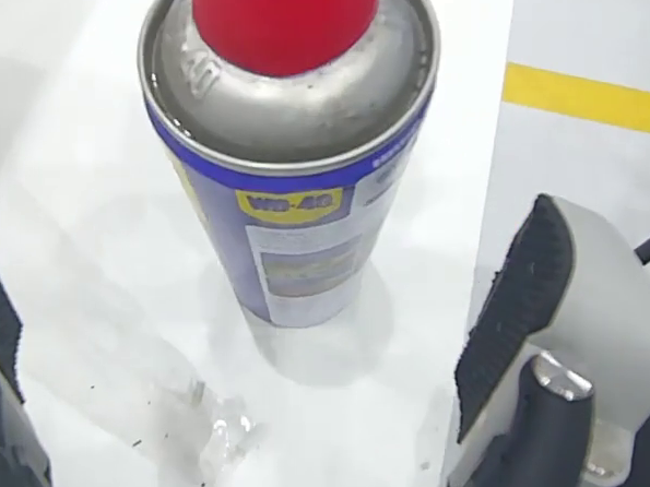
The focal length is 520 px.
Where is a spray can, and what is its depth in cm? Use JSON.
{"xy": [290, 56], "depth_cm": 9.2}
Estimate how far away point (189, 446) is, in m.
0.224
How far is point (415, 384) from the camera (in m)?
0.223
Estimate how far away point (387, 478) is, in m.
0.211
